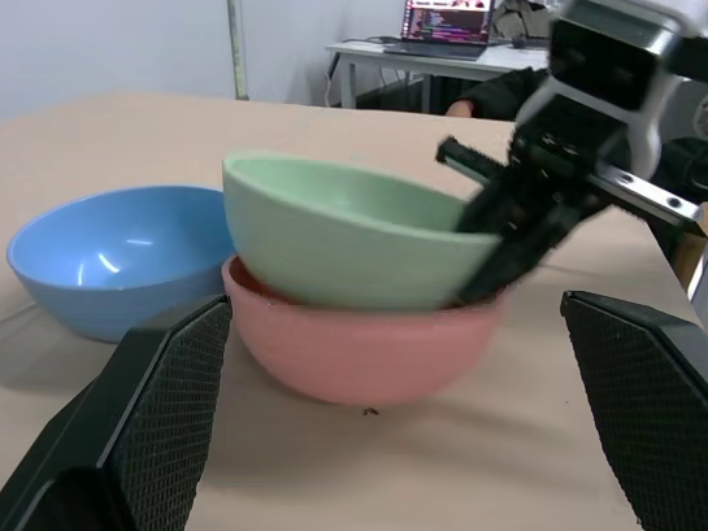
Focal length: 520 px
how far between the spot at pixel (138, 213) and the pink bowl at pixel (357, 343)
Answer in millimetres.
Approx. 215 mm
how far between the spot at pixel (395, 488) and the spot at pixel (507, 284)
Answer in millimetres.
Approx. 93 mm
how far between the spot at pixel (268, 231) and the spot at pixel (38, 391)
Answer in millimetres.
Approx. 160 mm
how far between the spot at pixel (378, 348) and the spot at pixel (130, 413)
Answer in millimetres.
Approx. 143 mm
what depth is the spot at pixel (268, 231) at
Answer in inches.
Approx. 7.6 in
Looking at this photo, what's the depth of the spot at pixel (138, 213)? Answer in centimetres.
Approx. 34.2 cm
